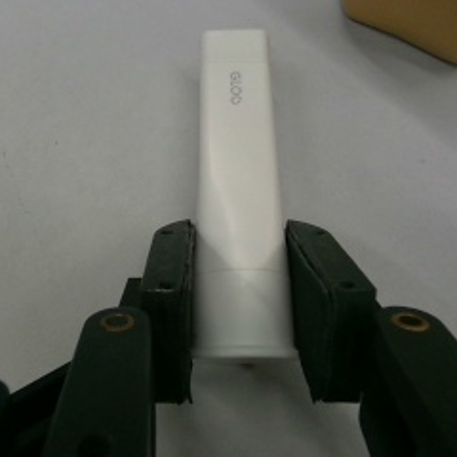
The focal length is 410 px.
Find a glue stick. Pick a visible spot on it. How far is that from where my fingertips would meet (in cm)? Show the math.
Where the fingertips would meet: at (235, 260), depth: about 11.2 cm
Glue stick: at (237, 162), depth: about 8.8 cm
Ahead = object depth - fingertip depth = 8.8 - 11.2 = -2.4 cm
Right of the fingertips: about -0.2 cm
Down from the fingertips: about -2.2 cm
Straight-line distance = sqrt(ahead^2 + right^2 + down^2) = sqrt((-2.4)^2 + (-0.2)^2 + (-2.2)^2) = 3.3 cm
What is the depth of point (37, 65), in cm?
13.3
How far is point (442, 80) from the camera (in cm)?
13.3
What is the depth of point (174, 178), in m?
0.121
